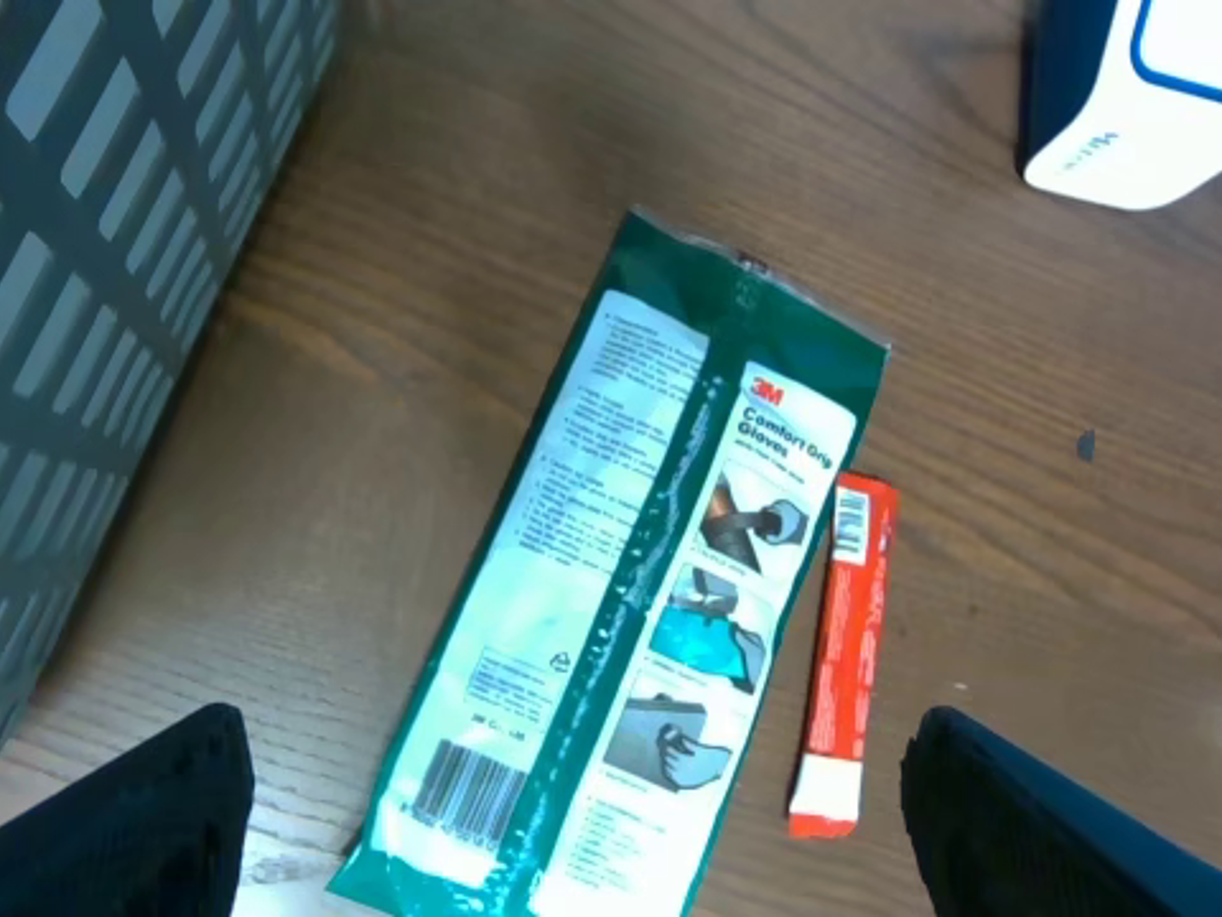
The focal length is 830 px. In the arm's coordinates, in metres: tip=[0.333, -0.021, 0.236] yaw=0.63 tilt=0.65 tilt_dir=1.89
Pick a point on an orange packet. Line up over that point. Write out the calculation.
Orange packet: pixel (866, 497)
Spot straight below the gripper: (429, 635)
Offset right in the image ≈ 0.193 m
Offset up in the image ≈ 0.061 m
Image right, in the arm's axes = (cos(yaw), sin(yaw)) = (cos(0.63), sin(0.63)) = (0.808, 0.589)
Image up, in the arm's axes = (-sin(yaw), cos(yaw)) = (-0.589, 0.808)
Move = offset right × image right + offset up × image up = 0.193 × (0.808, 0.589) + 0.061 × (-0.589, 0.808) = (0.120, 0.163) m
Target = tip + move = (0.333, -0.021) + (0.120, 0.163) = (0.453, 0.142) m
Length of the move = √(0.120² + 0.163²) = 0.202 m
Lined up to begin with (within 0.02 m)? 0.202 ≥ 0.02, so no
